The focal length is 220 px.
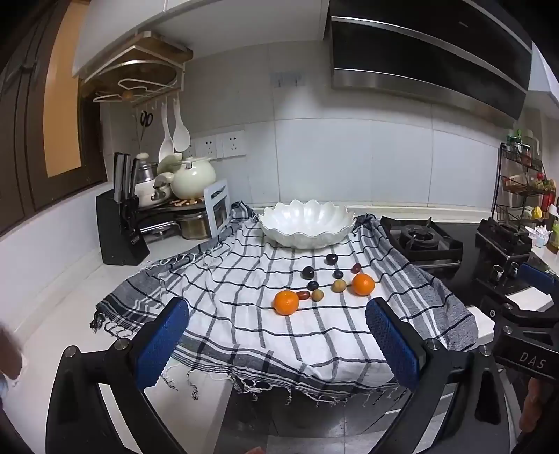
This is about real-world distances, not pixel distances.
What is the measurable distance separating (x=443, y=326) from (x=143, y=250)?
0.785 m

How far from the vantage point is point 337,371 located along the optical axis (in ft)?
0.834

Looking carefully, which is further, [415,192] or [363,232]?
[415,192]

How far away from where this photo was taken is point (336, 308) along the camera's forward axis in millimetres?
364

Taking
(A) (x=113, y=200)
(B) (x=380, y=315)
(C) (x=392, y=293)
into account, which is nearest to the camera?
(B) (x=380, y=315)

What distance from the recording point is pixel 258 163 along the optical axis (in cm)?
72.5

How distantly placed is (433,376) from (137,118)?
91.9 cm

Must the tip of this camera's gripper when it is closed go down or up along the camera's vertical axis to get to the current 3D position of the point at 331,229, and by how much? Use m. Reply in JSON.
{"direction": "up", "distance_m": 0.057}

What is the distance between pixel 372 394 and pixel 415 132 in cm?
80.4

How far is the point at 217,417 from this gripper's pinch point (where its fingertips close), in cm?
21.8

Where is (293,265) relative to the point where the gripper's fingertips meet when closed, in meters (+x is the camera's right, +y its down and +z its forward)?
(0.040, 0.034, 0.375)

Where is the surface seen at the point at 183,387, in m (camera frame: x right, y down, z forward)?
(-0.132, 0.214, 0.228)

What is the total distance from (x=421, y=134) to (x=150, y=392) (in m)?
1.004

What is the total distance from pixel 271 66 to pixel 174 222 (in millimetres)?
632

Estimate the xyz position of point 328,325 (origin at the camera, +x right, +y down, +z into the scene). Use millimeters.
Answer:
(87, 147, 330)

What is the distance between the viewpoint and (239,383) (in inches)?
10.54

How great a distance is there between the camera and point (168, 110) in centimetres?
56.8

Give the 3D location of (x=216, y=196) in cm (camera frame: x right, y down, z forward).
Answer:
(-19.7, -13.3, 67.0)

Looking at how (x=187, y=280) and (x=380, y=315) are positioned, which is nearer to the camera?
(x=380, y=315)

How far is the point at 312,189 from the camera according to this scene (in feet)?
2.442

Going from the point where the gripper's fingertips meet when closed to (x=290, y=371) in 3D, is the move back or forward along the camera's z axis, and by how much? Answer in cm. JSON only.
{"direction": "forward", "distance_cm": 13.4}

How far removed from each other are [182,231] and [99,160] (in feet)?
1.562

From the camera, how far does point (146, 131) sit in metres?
0.612

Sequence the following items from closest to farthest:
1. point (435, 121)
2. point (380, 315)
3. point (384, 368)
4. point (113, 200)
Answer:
1. point (380, 315)
2. point (384, 368)
3. point (113, 200)
4. point (435, 121)

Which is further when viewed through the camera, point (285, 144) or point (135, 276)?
point (285, 144)

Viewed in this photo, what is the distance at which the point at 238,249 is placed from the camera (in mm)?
595

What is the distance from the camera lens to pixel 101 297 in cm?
40.1
